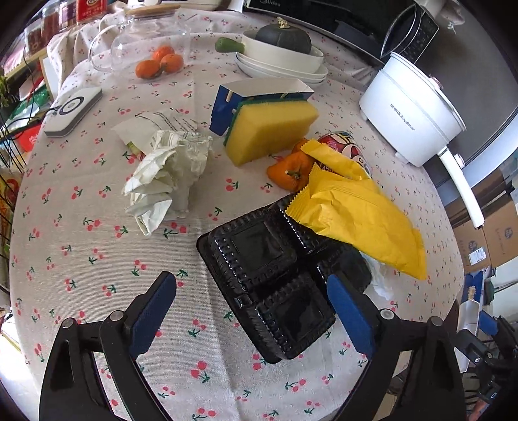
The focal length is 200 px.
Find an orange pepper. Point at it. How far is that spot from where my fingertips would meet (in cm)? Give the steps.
Where the fingertips would meet: at (252, 270), depth ≈ 13.1 cm
Orange pepper: at (288, 168), depth ≈ 17.6 cm
Ahead = object depth − fingertip depth = 17.6 − 13.1 = 4.5 cm
Right of the fingertips ≈ 3.3 cm
Down from the fingertips ≈ -8.0 cm
Total distance = √(ahead² + right² + down²) = √(4.5² + 3.3² + (-8.0)²) = 9.8 cm
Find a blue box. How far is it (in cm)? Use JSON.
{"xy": [256, 97], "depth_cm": 14.6}
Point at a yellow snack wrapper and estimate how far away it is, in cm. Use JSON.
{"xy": [356, 214], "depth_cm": 12.6}
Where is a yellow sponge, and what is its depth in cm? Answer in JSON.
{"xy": [272, 126], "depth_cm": 15.2}
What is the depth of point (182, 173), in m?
0.116
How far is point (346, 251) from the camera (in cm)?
13.9
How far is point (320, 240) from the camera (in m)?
0.137
